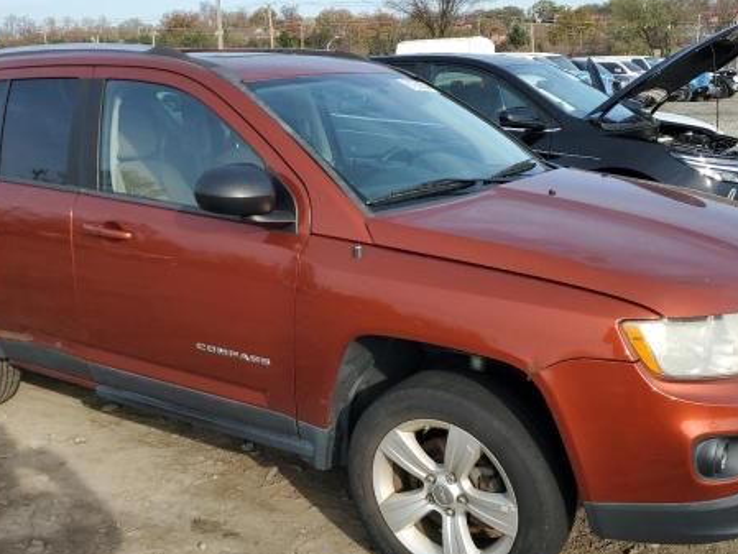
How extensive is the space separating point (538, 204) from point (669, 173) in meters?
3.15

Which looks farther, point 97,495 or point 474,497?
point 97,495

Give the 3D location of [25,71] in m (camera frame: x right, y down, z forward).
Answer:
(-1.60, -0.95, 4.10)

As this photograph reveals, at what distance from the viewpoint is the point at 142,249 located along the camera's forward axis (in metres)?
3.47

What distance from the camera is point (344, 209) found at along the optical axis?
3049 millimetres

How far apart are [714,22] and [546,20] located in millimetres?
12586

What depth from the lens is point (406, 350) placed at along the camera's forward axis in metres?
3.08

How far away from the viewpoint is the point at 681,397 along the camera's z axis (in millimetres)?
2485

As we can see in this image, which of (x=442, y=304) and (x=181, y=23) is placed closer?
(x=442, y=304)

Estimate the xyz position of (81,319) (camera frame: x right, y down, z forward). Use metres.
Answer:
(-1.25, 0.19, 3.80)

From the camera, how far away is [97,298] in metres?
3.68

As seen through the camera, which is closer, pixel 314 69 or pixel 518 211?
pixel 518 211

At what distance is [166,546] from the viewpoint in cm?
337

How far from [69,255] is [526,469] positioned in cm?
215

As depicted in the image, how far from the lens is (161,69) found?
359cm

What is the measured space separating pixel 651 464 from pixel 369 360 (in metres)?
1.01

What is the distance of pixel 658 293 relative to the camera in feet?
8.37

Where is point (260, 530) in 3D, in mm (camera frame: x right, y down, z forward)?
(-437, 1018, 3492)

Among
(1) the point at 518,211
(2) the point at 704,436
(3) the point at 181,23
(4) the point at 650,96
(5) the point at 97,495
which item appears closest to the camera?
(2) the point at 704,436

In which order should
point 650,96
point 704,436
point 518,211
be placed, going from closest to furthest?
point 704,436 → point 518,211 → point 650,96

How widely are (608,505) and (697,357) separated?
0.51m

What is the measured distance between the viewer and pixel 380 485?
3.07m

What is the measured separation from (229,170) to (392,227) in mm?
602
